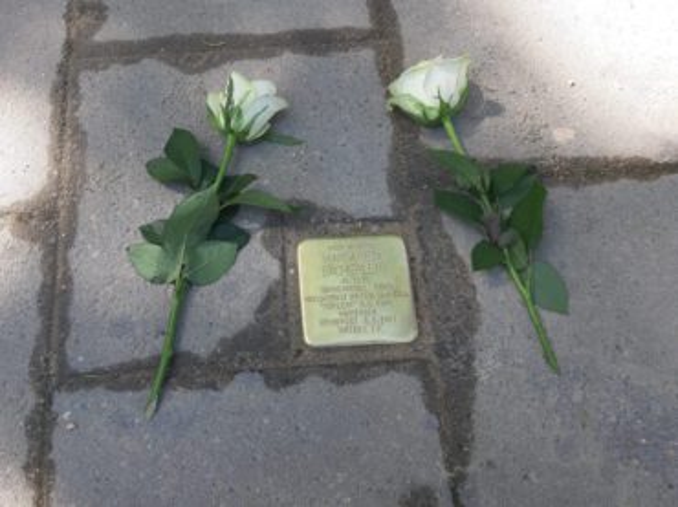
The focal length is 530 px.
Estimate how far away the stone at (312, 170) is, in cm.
51.1
